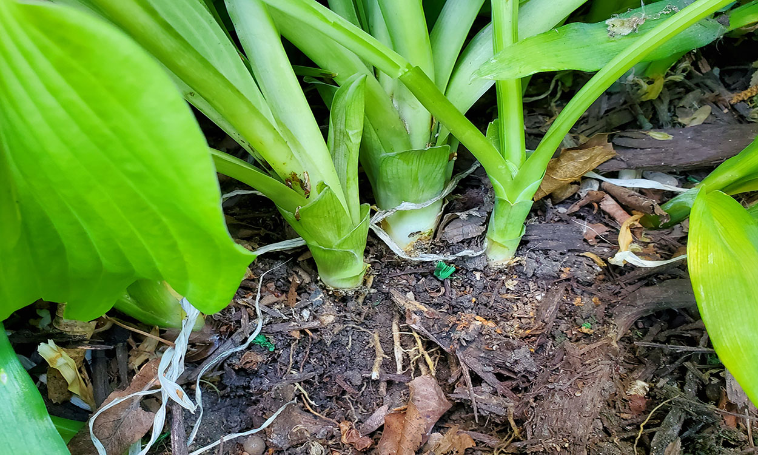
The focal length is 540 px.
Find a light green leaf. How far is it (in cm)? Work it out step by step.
Location: (348, 138)
Endpoints: (348, 82), (354, 223)
Apparent span = √((354 - 348)² + (223 - 82)²) = 141 px
Physical span ≈ 8.1 cm
Distance = focal length · physical span / apparent span = 540 · 8.1 / 141 = 31.0 cm
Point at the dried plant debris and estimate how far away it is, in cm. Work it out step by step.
Location: (573, 166)
Endpoints: (534, 197), (607, 140)
Apparent span = √((607 - 534)² + (197 - 140)²) = 93 px
Physical span ≈ 6.5 cm
Distance = focal length · physical span / apparent span = 540 · 6.5 / 93 = 37.7 cm
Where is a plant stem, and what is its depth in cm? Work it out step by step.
Location: (506, 229)
Endpoints: (495, 264), (515, 203)
Apparent span = √((515 - 495)² + (264 - 203)²) = 64 px
Physical span ≈ 4.1 cm
Distance = focal length · physical span / apparent span = 540 · 4.1 / 64 = 34.6 cm
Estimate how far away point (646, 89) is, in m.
0.41
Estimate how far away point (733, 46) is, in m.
0.43
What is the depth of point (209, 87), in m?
0.25
